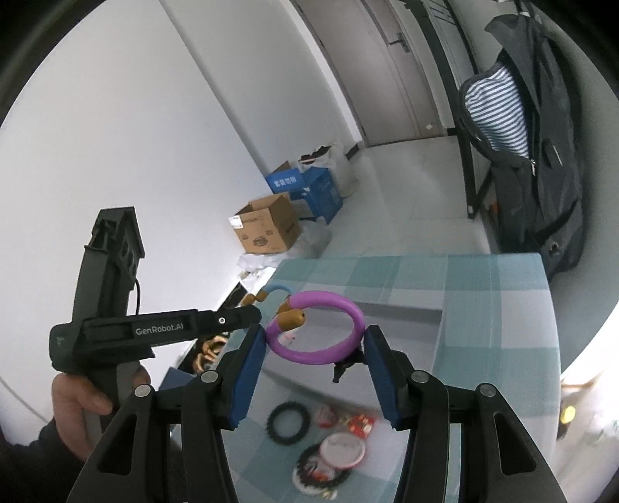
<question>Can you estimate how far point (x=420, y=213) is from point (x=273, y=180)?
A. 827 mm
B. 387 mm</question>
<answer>A</answer>
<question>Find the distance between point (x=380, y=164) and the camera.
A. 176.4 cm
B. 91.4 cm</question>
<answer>A</answer>
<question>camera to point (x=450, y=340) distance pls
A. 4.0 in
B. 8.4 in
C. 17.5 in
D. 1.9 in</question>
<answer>B</answer>
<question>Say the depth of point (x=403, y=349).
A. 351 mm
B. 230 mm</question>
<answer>B</answer>
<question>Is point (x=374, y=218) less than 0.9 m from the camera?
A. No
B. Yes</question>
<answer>A</answer>
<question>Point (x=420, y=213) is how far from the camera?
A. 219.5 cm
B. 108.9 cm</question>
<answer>B</answer>
